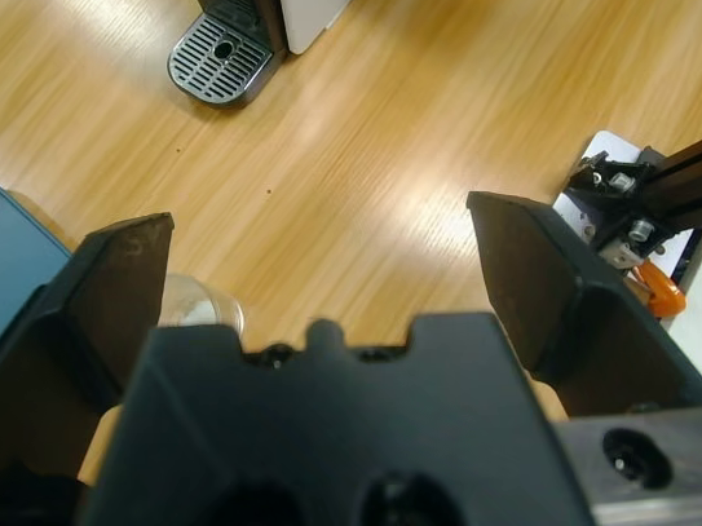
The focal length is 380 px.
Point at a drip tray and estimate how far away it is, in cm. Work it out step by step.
Pixel: (219, 66)
Edges: (178, 43), (259, 88)
Size in pixels = sqrt((259 - 178)^2 + (88 - 43)^2) = 93 px
Real size ≈ 8.8 cm
Depth = focal length * real size / size in pixels = 380 * 8.8 / 93 = 36.0 cm
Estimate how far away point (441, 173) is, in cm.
34.8
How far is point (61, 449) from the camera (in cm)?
7.4
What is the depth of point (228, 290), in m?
0.34
